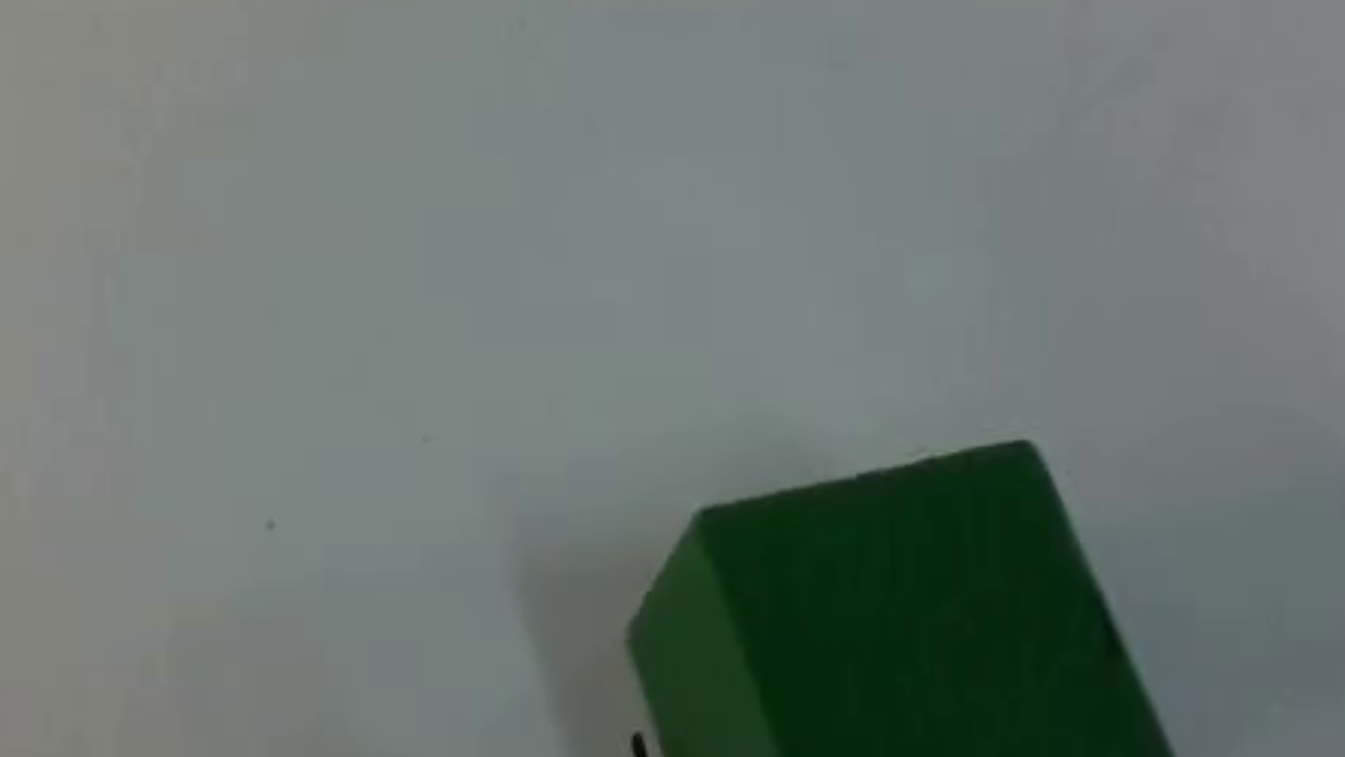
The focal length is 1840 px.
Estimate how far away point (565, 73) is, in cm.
32.2
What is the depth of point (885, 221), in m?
0.320
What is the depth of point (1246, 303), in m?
0.324
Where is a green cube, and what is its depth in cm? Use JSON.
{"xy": [900, 704], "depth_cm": 22.7}
